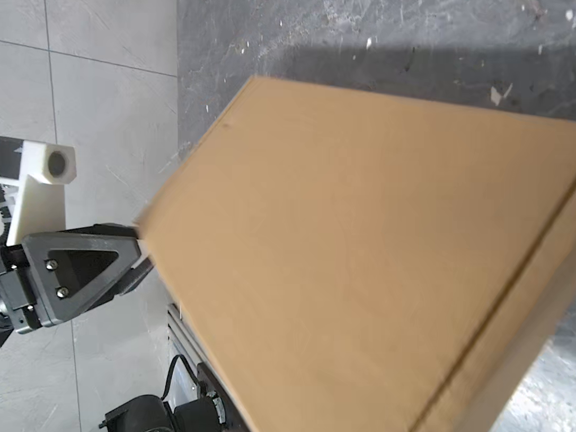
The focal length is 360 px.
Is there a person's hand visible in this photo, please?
No, there is no person's hand in view.
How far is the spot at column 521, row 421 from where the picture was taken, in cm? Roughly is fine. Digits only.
18
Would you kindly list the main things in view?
Cardboard box, robotic gripper, dark grey surface, pale tiles, black equipment with a cable
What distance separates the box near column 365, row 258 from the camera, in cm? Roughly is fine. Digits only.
17
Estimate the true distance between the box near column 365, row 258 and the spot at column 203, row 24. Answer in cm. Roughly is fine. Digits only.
48
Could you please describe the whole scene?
A plain brown cardboard box fills much of the view, with the tip of a dark robotic gripper at its left corner. Behind it are a scuffed dark grey surface and a pale grey tiled area. Some black equipment with a cable sits near the bottom edge.
